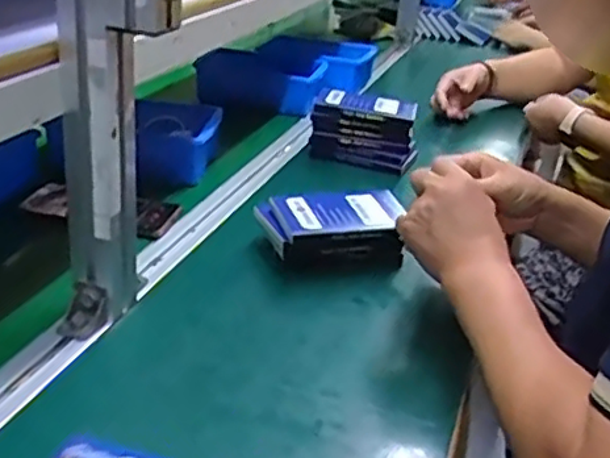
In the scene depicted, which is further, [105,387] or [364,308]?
[364,308]

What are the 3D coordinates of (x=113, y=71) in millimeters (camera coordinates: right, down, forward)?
(-140, -115, 553)

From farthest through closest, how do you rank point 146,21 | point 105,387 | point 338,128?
1. point 338,128
2. point 105,387
3. point 146,21

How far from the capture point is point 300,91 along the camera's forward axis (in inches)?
45.65

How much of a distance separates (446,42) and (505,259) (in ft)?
4.115

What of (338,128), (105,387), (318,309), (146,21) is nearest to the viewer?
(146,21)

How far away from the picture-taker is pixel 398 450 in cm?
52.8

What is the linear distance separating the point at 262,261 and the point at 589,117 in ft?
1.857

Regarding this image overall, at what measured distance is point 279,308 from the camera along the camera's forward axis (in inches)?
26.65

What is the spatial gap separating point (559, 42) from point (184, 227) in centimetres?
43.2

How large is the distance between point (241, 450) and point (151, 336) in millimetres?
157

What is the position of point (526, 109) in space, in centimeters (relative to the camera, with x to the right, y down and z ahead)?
(35.7, -19.2, 120.2)

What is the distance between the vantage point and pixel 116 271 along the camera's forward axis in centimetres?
63.4

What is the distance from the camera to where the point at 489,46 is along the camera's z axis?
5.893ft

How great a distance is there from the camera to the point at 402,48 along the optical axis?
1.746 meters

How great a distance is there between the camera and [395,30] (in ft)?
5.676

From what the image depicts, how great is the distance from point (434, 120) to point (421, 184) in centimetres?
61.9

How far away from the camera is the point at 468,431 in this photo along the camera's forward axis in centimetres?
61.2

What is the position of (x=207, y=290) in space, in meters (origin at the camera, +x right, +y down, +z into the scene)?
(-0.092, 0.058, 0.710)

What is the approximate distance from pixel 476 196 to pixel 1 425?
1.318ft

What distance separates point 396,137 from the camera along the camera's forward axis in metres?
0.976

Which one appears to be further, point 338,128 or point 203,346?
point 338,128

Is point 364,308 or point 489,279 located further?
point 364,308
